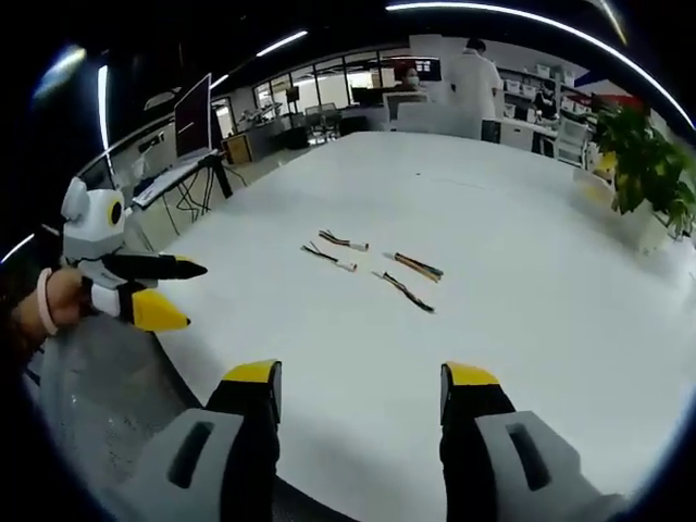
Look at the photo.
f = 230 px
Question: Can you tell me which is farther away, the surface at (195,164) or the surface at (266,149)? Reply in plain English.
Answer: The surface at (266,149) is more distant.

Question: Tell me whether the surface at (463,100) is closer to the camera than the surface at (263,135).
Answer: Yes

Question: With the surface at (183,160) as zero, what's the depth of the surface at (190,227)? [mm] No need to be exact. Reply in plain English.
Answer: Roughly -77 mm.

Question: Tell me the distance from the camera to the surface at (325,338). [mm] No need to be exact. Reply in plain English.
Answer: 226 mm.

